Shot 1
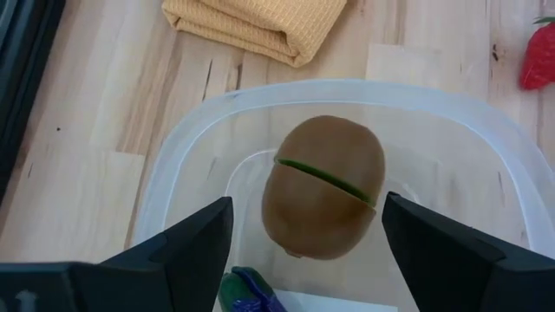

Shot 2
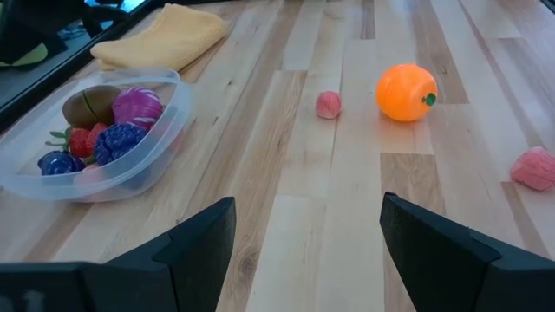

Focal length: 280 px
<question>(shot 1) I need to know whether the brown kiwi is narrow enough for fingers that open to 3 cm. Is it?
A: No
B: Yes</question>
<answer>A</answer>
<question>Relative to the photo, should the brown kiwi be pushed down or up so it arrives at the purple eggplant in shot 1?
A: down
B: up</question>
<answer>A</answer>
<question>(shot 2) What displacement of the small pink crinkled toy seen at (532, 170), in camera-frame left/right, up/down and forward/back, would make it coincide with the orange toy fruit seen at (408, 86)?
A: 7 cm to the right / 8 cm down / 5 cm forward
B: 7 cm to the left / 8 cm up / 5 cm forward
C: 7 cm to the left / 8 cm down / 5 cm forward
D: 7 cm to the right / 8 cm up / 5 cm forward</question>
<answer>B</answer>
